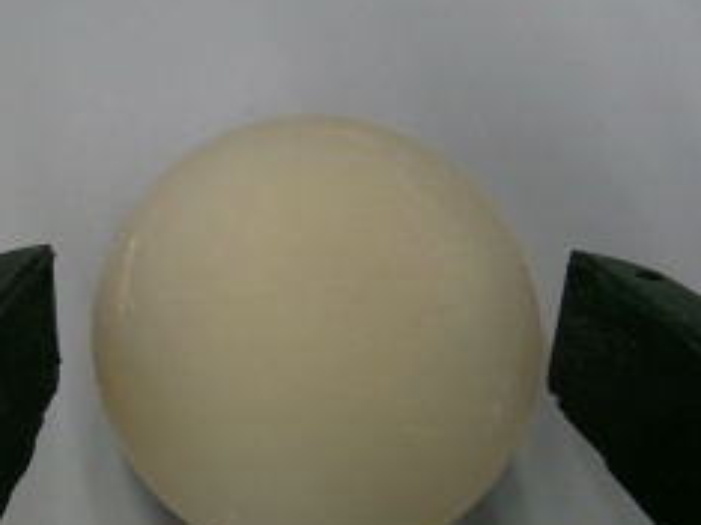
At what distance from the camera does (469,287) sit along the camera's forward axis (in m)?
0.092

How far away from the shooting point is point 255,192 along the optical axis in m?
0.093

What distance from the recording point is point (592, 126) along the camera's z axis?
141mm

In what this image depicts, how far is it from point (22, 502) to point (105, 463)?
0.65 inches

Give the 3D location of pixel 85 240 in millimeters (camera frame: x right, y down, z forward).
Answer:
(-52, -4, 122)

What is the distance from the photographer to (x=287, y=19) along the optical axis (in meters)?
0.137

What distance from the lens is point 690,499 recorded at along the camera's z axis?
0.078 metres

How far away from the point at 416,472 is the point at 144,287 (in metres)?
0.044

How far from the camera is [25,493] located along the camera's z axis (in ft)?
0.367

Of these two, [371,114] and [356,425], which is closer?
[356,425]

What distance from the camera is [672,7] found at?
148 mm

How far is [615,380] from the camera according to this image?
0.087m

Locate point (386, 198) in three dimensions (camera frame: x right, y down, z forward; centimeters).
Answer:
(0.5, -0.9, 9.4)

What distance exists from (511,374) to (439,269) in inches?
0.68

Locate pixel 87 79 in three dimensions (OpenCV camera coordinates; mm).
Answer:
(-55, -39, 128)

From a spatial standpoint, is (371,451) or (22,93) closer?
(371,451)

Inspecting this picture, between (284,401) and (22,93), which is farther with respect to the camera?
(22,93)

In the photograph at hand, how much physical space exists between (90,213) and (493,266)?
77 mm

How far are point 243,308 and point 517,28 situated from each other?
0.093 m

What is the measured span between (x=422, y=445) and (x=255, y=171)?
44mm

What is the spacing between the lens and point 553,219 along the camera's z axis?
0.445 ft
